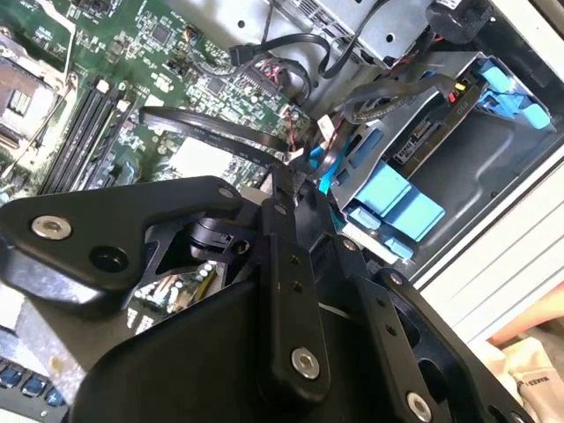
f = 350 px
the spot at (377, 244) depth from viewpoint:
22.1 cm
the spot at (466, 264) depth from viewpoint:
41.7 cm
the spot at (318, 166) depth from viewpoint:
24.1 cm
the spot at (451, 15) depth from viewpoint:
18.1 cm
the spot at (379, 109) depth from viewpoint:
19.8 cm
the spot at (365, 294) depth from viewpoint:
9.0 cm
